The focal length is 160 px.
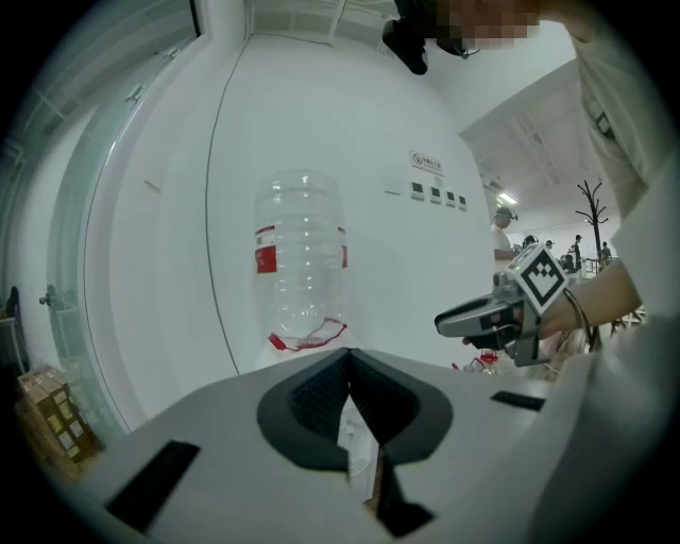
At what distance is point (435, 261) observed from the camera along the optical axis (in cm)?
76.0

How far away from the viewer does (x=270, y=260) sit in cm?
32.1

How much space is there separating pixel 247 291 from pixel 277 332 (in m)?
0.223

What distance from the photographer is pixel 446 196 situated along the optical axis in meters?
0.808

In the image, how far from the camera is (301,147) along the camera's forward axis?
0.564m

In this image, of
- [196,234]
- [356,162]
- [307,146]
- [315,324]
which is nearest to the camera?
[315,324]

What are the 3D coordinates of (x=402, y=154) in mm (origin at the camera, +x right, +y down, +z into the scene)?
(318, -634, 720)

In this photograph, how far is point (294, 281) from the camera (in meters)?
0.330

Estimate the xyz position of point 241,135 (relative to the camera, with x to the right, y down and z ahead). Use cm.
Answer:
(-42.5, -57.6, 48.4)

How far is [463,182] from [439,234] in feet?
1.801

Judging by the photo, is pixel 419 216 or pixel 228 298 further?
pixel 419 216

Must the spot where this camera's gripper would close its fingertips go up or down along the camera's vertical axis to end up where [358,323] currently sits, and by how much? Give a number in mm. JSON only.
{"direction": "down", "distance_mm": 154}

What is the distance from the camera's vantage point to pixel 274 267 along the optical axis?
0.319m

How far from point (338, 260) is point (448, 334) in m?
0.261

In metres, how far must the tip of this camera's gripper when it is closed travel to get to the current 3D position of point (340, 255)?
0.276

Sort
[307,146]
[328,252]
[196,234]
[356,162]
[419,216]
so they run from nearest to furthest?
[328,252]
[196,234]
[307,146]
[356,162]
[419,216]

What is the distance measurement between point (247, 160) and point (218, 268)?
0.426 meters

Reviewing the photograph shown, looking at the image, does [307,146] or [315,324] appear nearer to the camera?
[315,324]

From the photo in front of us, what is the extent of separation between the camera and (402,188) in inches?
27.91

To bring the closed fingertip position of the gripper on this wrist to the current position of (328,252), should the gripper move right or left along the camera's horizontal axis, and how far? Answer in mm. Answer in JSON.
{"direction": "left", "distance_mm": 39}

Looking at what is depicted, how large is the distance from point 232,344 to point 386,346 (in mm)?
622

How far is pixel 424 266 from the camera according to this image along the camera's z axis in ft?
2.418

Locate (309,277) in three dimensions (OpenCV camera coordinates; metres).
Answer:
(-0.071, 0.012, 0.337)

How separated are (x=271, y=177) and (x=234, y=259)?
31.4cm

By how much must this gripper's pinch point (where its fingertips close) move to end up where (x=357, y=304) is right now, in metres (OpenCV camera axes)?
(0.050, 0.075, 0.518)

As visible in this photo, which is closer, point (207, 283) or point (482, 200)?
point (207, 283)

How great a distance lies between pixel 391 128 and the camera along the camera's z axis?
711 millimetres
